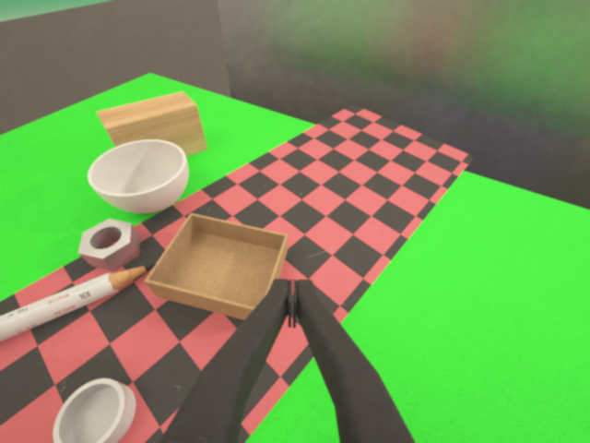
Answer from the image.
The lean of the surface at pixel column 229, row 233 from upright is 1 deg.
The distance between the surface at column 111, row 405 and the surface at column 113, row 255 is 11 centimetres.
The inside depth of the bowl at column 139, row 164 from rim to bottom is 4 centimetres.
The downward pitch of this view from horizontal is 50 deg.
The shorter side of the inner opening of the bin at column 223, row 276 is 7 centimetres.
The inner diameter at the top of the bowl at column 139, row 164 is 8 centimetres.
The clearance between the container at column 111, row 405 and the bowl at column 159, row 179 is 13 centimetres.
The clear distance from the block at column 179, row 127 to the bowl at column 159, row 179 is 1 centimetre.
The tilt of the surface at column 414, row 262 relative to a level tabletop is 0 deg.
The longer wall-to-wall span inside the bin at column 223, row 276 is 9 centimetres.
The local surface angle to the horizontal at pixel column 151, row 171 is 53 deg.
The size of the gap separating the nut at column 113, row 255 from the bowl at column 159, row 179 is 1 centimetre.
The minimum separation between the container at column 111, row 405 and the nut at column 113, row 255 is 9 centimetres.
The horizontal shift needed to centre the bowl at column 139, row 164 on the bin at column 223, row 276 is 13 centimetres.
